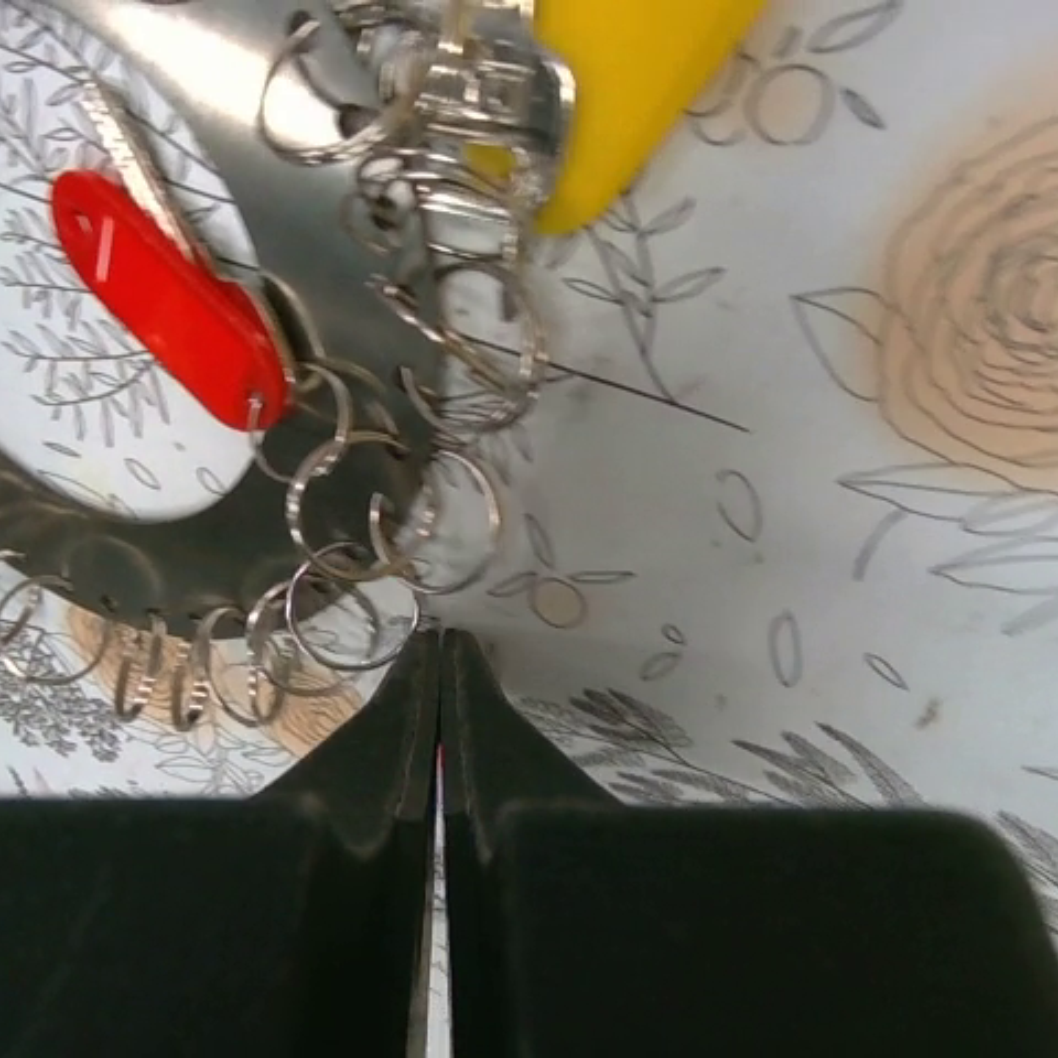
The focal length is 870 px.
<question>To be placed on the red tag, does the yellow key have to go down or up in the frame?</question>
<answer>down</answer>
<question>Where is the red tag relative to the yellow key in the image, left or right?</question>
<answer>left</answer>
